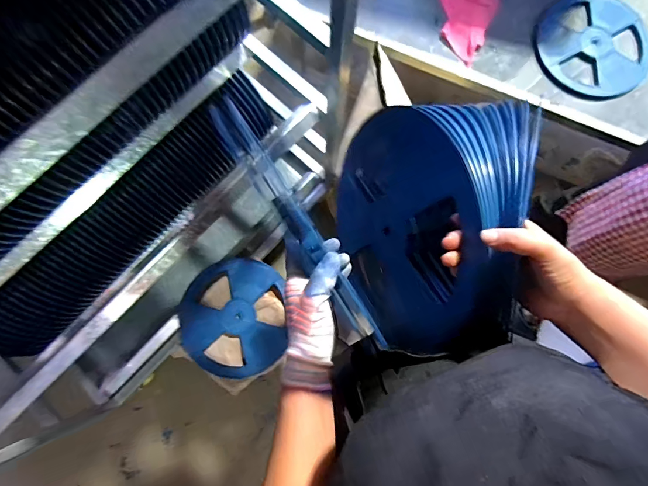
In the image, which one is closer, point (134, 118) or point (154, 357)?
point (134, 118)

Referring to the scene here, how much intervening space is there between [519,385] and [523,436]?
0.043 metres

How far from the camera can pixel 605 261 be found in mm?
776

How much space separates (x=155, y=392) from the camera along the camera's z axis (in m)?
1.216

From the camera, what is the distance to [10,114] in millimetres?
527

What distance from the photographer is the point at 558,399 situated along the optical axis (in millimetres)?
238

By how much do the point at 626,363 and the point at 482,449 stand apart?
0.189 metres

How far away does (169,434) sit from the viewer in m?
1.212

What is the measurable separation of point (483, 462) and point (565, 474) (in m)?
0.042

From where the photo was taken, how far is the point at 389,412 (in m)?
0.284

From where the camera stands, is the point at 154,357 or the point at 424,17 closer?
the point at 424,17

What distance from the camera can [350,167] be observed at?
22.05 inches

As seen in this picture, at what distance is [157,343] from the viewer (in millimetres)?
1179

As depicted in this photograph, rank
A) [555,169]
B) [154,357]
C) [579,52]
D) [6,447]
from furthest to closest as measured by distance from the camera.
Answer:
[555,169] → [154,357] → [579,52] → [6,447]

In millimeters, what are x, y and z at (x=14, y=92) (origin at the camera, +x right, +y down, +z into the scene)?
(-451, -220, 519)

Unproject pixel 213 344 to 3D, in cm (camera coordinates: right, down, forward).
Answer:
(-30.2, 27.8, 97.7)

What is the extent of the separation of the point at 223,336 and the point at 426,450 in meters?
0.824

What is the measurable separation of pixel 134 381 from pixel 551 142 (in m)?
1.694

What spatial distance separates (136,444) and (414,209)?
4.139ft

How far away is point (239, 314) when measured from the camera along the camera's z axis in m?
0.981

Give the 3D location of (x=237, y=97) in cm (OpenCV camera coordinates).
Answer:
(-22.6, -38.0, 92.7)

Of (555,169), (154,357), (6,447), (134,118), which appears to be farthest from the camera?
(555,169)

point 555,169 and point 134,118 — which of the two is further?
point 555,169
